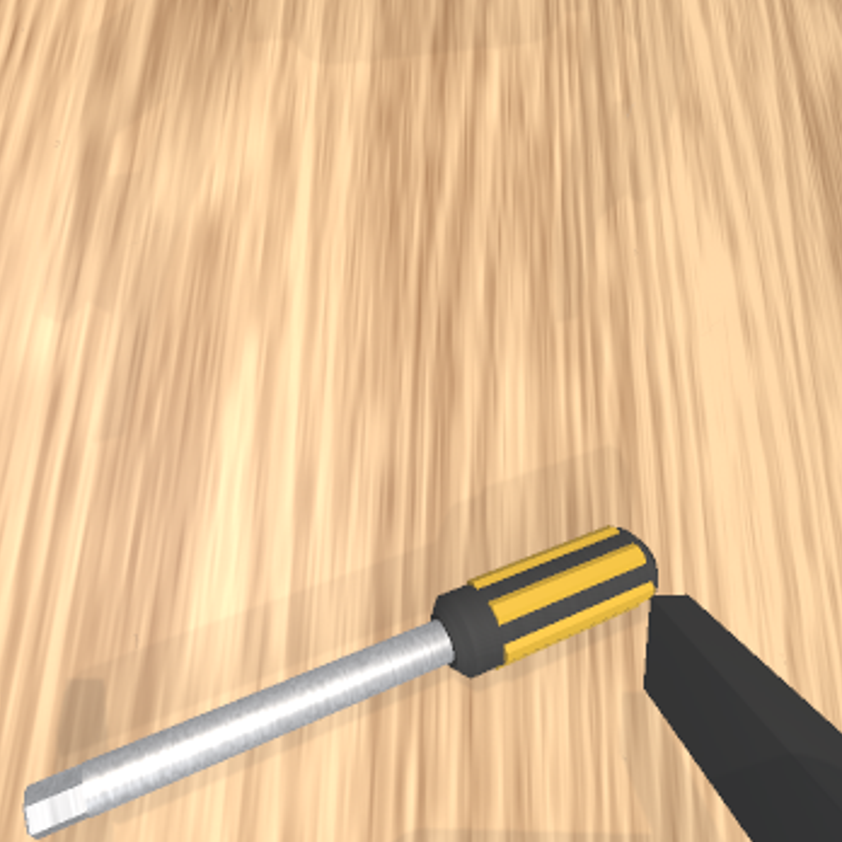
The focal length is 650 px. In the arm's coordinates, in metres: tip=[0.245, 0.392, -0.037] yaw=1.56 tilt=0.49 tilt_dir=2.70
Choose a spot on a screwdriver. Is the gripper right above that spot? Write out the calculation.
Screwdriver: at (453, 637)
Where the gripper would land: (280, 615)
Error right in the image ≈ 0.035 m
Error up in the image ≈ -0.004 m
Image right, in the arm's axes = (cos(yaw), sin(yaw)) = (cos(1.56), sin(1.56)) = (0.011, 1.000)
Image up, in the arm's axes = (-sin(yaw), cos(yaw)) = (-1.000, 0.011)
Move = error right × image right + error up × image up = 0.035 × (0.011, 1.000) + (-0.004) × (-1.000, 0.011) = (0.004, 0.035) m
Goal = tip + move = (0.245, 0.392) + (0.004, 0.035) = (0.249, 0.427) m
Distance to move = √(0.004² + 0.035²) = 0.035 m
Lined up (within 0.02 m)? 0.035 ≥ 0.02, so no
